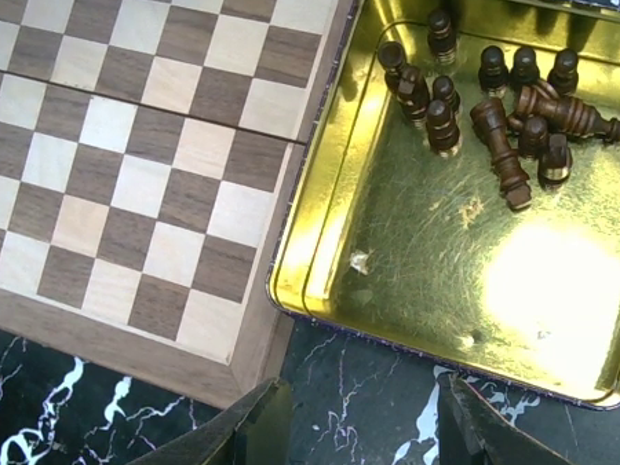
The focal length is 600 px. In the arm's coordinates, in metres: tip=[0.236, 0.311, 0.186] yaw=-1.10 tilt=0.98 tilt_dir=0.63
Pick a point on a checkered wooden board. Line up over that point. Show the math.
Checkered wooden board: at (197, 50)
Where the gripper would land: (442, 382)
Error right in the picture ~ -0.127 m
Error up in the picture ~ 0.180 m
Picture right, in the arm's axes = (cos(yaw), sin(yaw)) = (cos(-1.10), sin(-1.10)) = (0.454, -0.891)
Picture up, in the arm's axes = (-sin(yaw), cos(yaw)) = (0.891, 0.454)
Move = error right * picture right + error up * picture up = -0.127 * (0.454, -0.891) + 0.180 * (0.891, 0.454) = (0.103, 0.195) m
Target = tip + move = (0.236, 0.311) + (0.103, 0.195) = (0.339, 0.506) m
Distance to move = sqrt(0.103**2 + 0.195**2) = 0.221 m
Lined up before moving (within 0.02 m)? 0.221 >= 0.02, so no
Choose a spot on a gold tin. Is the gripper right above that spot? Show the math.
Gold tin: at (513, 293)
Where the gripper would land: (442, 382)
Error right in the picture ~ 0.037 m
Error up in the picture ~ 0.045 m
Picture right, in the arm's axes = (cos(yaw), sin(yaw)) = (cos(-1.10), sin(-1.10)) = (0.454, -0.891)
Picture up, in the arm's axes = (-sin(yaw), cos(yaw)) = (0.891, 0.454)
Move = error right * picture right + error up * picture up = 0.037 * (0.454, -0.891) + 0.045 * (0.891, 0.454) = (0.057, -0.013) m
Target = tip + move = (0.236, 0.311) + (0.057, -0.013) = (0.293, 0.298) m
Distance to move = sqrt(0.057**2 + (-0.013)**2) = 0.058 m
Lined up (within 0.02 m)? 0.058 >= 0.02, so no
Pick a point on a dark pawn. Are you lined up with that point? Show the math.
Dark pawn: at (562, 74)
Where the gripper would land: (442, 382)
Error right in the picture ~ 0.064 m
Error up in the picture ~ 0.147 m
Picture right, in the arm's axes = (cos(yaw), sin(yaw)) = (cos(-1.10), sin(-1.10)) = (0.454, -0.891)
Picture up, in the arm's axes = (-sin(yaw), cos(yaw)) = (0.891, 0.454)
Move = error right * picture right + error up * picture up = 0.064 * (0.454, -0.891) + 0.147 * (0.891, 0.454) = (0.160, 0.010) m
Target = tip + move = (0.236, 0.311) + (0.160, 0.010) = (0.396, 0.321) m
Distance to move = sqrt(0.160**2 + 0.010**2) = 0.160 m
Lined up (within 0.02 m)? 0.160 >= 0.02, so no
